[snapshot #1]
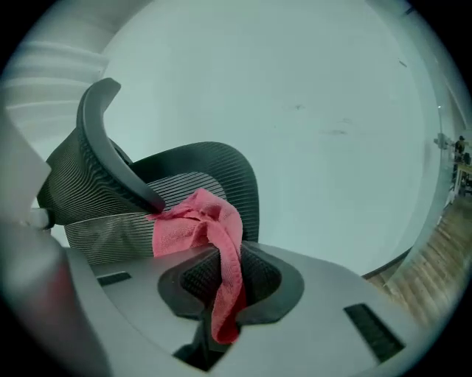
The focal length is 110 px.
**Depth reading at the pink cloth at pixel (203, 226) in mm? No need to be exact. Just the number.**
106

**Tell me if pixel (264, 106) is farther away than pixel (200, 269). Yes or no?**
yes

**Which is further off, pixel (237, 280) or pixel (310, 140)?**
pixel (310, 140)

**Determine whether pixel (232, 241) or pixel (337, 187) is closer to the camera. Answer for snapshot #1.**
pixel (232, 241)

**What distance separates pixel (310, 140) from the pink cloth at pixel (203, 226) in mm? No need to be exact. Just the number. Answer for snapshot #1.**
305

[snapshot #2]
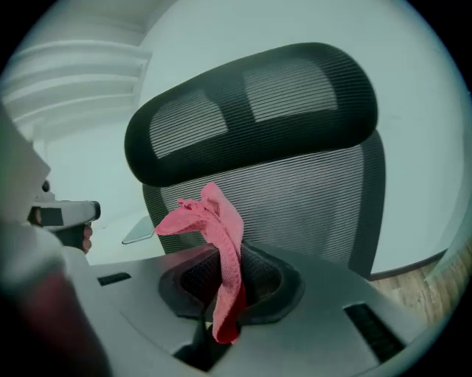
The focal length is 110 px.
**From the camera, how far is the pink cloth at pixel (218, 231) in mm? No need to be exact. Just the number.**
97

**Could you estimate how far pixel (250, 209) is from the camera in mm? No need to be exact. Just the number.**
202

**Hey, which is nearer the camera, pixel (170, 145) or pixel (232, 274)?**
pixel (232, 274)

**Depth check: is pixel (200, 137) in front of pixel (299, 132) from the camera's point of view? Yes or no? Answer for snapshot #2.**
no

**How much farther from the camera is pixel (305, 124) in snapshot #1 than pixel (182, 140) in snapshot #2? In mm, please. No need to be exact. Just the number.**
94

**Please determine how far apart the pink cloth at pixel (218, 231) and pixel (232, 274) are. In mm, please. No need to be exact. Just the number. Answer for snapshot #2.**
44

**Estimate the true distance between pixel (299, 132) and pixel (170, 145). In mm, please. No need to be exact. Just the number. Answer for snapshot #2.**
186

